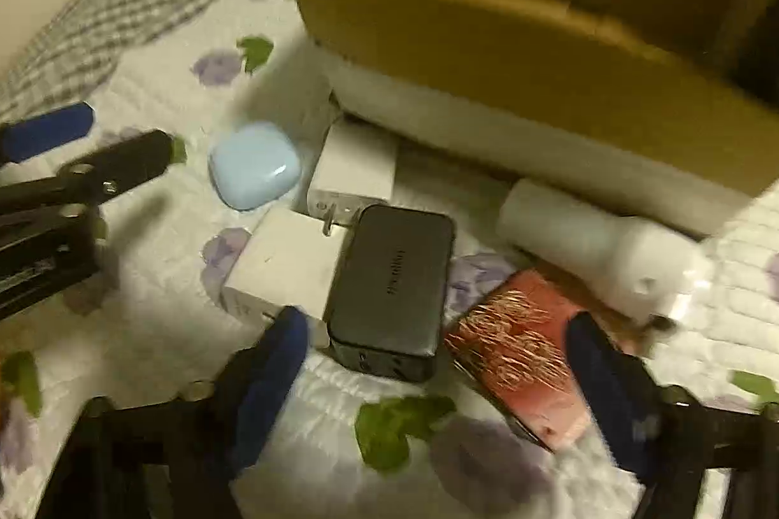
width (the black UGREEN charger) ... 4.3 cm
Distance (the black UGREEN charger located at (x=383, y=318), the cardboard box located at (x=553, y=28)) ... 11.4 cm
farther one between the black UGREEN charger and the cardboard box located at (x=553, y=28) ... The black UGREEN charger
